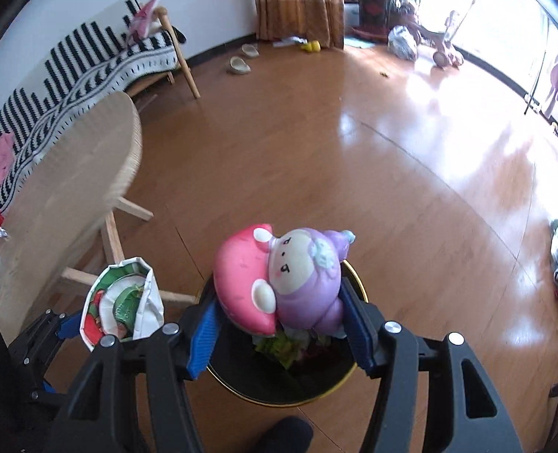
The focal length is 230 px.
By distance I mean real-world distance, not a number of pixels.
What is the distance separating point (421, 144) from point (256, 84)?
3.029 feet

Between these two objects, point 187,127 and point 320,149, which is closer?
point 320,149

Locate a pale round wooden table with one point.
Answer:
(70, 179)

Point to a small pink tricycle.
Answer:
(443, 57)

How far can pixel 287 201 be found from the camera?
682 mm

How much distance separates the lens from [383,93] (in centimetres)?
92.7

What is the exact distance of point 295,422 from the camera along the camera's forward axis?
37.4 cm

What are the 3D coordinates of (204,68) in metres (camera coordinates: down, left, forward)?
(-1.261, 0.603, 1.415)

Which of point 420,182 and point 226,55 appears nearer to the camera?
point 420,182

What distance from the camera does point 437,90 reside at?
93.4 centimetres

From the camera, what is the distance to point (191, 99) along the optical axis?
114.0 centimetres

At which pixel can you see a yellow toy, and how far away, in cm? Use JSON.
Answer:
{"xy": [312, 46], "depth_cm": 125.0}

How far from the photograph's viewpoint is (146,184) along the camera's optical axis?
83.0cm

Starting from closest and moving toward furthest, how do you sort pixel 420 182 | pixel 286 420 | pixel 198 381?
pixel 286 420
pixel 198 381
pixel 420 182

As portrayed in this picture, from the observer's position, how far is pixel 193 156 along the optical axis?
0.857m

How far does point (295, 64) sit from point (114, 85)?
1.083 m

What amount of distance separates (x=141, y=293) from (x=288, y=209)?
55.1 cm

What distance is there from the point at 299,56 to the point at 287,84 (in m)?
0.488

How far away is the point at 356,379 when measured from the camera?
16.68 inches

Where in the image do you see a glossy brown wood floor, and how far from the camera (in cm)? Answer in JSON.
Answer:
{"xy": [354, 164], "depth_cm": 71.6}

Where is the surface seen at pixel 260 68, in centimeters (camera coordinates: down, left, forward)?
(-103.8, 12.7, 122.0)
